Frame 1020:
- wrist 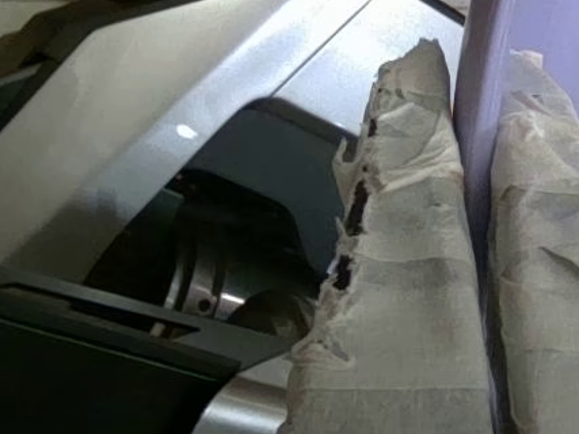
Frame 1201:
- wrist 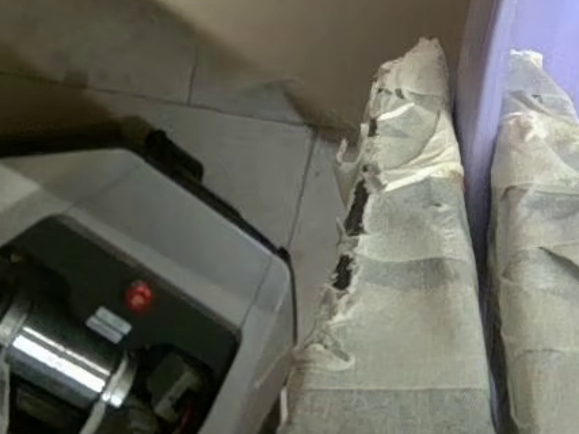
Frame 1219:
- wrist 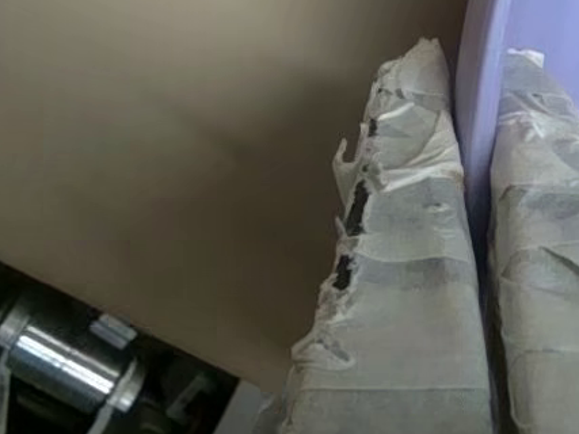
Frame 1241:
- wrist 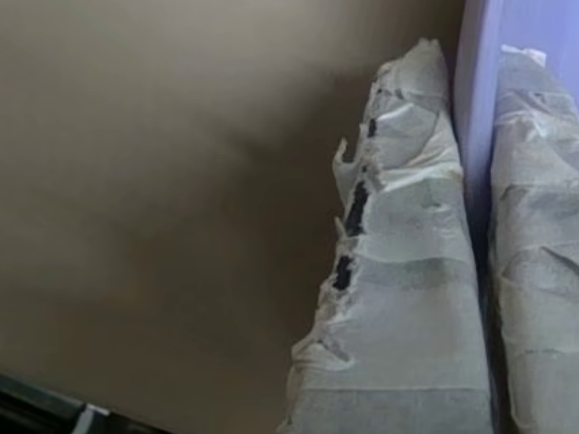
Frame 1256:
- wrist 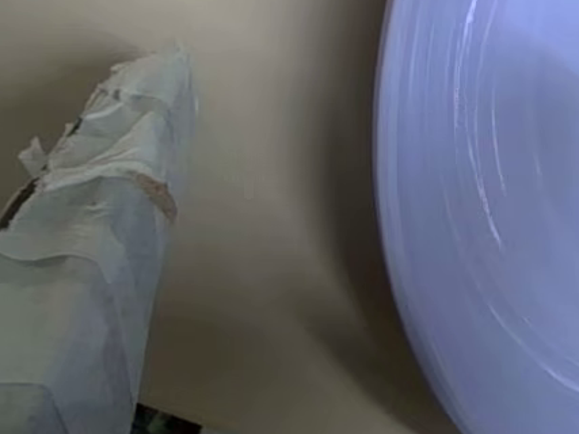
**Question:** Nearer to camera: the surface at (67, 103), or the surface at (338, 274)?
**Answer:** The surface at (67, 103)

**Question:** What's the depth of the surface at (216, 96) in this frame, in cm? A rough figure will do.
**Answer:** Around 14 centimeters

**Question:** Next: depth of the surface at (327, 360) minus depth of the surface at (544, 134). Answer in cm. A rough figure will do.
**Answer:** Around 2 centimeters

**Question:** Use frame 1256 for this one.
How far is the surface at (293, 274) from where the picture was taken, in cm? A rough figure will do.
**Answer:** Around 16 centimeters

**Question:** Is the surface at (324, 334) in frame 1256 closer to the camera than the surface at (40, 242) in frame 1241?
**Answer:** No

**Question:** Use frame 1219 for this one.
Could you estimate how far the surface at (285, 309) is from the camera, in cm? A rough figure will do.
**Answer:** Around 16 centimeters

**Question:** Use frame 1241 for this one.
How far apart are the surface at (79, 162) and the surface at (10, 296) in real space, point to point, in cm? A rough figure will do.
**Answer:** Around 2 centimeters

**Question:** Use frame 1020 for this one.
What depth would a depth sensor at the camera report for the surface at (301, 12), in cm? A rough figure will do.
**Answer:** Around 48 centimeters

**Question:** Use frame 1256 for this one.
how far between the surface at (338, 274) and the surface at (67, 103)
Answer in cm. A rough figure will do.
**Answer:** Around 6 centimeters

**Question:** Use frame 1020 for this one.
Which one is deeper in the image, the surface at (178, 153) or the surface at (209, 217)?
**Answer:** The surface at (209, 217)

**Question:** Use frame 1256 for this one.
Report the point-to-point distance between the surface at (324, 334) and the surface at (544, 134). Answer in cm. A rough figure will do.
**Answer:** Around 5 centimeters

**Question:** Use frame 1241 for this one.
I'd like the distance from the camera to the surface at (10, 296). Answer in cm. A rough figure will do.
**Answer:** Around 14 centimeters

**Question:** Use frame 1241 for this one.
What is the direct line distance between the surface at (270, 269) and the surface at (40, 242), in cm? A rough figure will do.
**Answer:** Around 4 centimeters

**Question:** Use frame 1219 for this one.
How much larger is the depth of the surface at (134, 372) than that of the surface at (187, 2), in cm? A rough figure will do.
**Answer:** Around 85 centimeters

